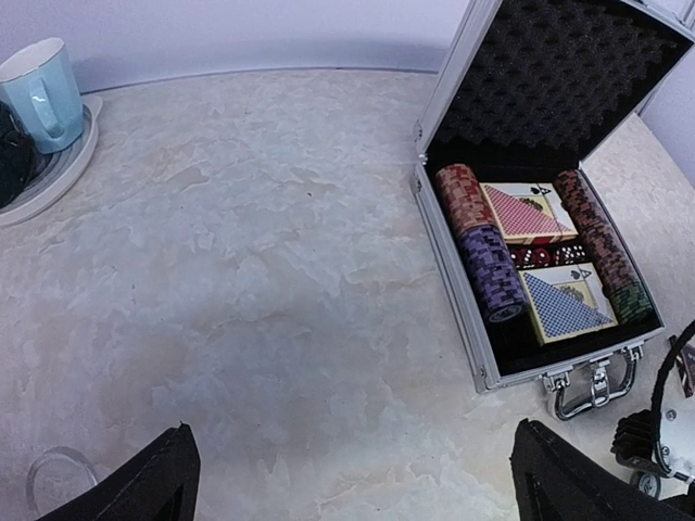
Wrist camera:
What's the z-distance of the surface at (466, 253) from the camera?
287 millimeters
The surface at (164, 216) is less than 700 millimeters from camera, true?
yep
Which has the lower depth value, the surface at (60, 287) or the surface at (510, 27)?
the surface at (510, 27)
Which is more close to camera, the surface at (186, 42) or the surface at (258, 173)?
the surface at (258, 173)
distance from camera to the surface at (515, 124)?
323 millimeters
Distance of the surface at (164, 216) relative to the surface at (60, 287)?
113 millimeters
